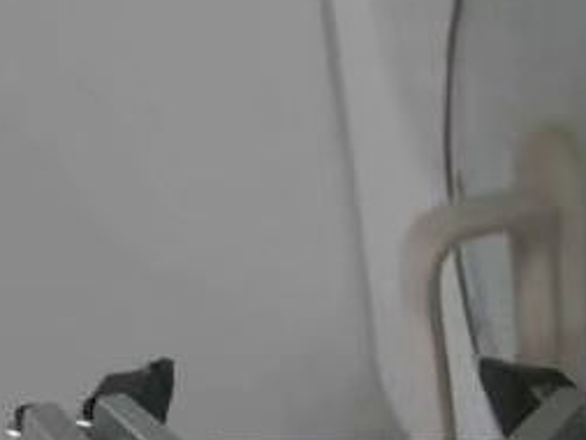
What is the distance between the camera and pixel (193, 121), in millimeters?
549 millimeters

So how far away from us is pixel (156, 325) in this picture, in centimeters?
58.7 centimeters

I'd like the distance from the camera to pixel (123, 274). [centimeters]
57.2 centimeters

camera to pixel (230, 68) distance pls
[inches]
21.4 inches

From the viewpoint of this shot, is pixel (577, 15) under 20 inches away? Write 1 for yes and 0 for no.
1

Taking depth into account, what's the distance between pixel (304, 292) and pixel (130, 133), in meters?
0.182 meters

